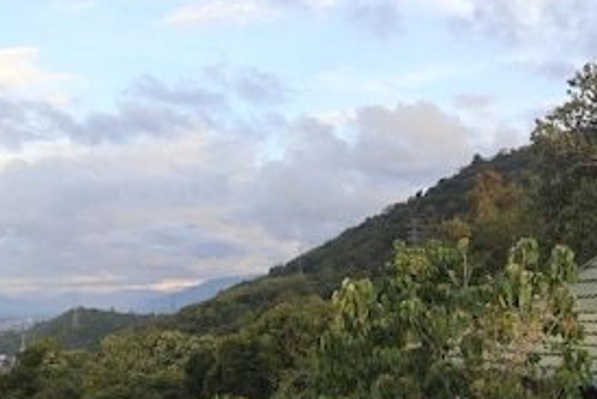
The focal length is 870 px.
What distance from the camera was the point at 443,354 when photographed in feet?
17.2

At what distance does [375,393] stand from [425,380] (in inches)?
12.7

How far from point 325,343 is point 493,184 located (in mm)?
47010

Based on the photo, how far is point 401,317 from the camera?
16.9 feet

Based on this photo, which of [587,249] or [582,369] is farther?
[587,249]

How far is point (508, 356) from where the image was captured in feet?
17.4

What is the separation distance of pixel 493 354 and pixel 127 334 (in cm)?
4365

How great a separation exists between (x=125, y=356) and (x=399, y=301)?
3640 centimetres

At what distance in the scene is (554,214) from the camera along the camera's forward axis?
2177cm

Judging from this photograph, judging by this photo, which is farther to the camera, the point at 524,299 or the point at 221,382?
the point at 221,382

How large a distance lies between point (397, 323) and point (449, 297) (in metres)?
0.36

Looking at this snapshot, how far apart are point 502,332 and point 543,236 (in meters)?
17.4

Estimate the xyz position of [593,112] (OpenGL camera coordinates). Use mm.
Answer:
(6844, 1992, -20592)

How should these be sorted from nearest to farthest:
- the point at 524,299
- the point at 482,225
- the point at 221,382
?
the point at 524,299 → the point at 221,382 → the point at 482,225

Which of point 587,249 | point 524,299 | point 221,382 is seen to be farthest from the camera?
point 221,382

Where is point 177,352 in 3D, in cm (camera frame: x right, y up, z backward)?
(-579, -732, -4107)

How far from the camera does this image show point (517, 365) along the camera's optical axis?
5274 millimetres

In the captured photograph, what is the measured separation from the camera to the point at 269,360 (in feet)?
90.1

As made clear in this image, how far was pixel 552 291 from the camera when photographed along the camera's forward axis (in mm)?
5229

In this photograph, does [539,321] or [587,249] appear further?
[587,249]

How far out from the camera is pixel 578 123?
20932 millimetres

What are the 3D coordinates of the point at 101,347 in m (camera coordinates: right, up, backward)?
(-10.17, -7.66, -44.13)

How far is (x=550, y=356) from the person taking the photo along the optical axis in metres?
6.15
